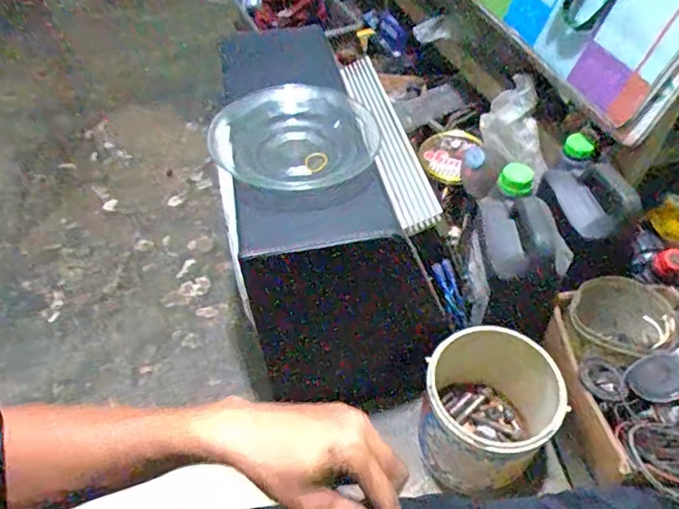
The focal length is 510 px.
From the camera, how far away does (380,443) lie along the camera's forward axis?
343 mm

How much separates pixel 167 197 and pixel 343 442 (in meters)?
1.023

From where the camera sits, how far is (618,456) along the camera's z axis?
0.612m

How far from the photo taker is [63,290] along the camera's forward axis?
1.041m

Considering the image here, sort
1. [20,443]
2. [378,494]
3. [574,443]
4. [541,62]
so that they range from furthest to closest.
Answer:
[541,62], [574,443], [20,443], [378,494]

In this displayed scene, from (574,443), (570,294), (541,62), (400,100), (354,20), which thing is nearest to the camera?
(574,443)

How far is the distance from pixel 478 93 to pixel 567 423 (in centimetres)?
77.4

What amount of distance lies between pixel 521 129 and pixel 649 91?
0.263 meters

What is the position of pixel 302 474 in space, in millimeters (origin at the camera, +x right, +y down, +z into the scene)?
(-23, 140, 325)

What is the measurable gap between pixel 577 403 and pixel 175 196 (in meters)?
0.970

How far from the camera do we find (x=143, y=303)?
102.8cm

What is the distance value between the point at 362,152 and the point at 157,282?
0.630 metres

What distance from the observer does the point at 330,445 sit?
0.327 metres

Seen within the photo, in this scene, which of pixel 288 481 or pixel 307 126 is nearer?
pixel 288 481

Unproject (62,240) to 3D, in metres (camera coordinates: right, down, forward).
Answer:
(-0.618, -0.031, 1.168)

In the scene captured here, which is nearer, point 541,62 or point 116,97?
point 541,62

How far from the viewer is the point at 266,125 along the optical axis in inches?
27.05

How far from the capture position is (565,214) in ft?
2.590

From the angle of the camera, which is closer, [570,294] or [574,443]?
[574,443]

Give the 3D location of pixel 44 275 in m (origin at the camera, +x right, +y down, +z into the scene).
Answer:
(-0.619, 0.043, 1.102)

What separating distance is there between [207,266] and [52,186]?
52.0cm

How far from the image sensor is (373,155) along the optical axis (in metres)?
0.604

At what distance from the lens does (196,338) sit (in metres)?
0.956
